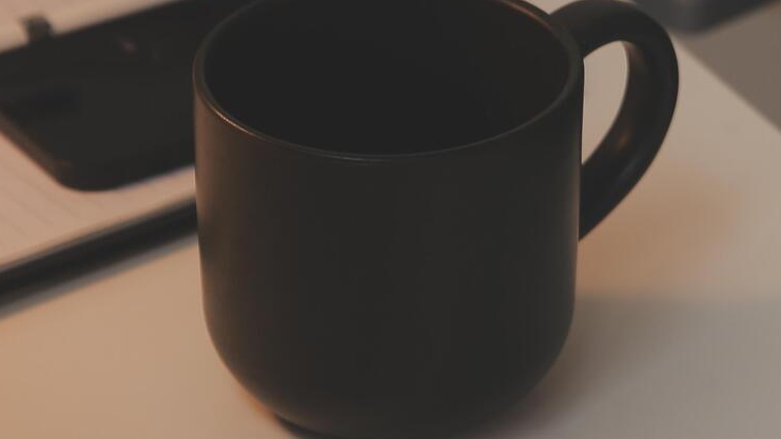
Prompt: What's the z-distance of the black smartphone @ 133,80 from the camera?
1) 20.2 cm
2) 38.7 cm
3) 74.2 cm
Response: 3) 74.2 cm

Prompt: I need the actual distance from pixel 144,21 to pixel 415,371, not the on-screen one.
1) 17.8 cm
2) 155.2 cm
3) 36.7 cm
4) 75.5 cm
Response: 1) 17.8 cm

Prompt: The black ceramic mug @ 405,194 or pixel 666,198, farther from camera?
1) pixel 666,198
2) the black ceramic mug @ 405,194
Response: 1) pixel 666,198

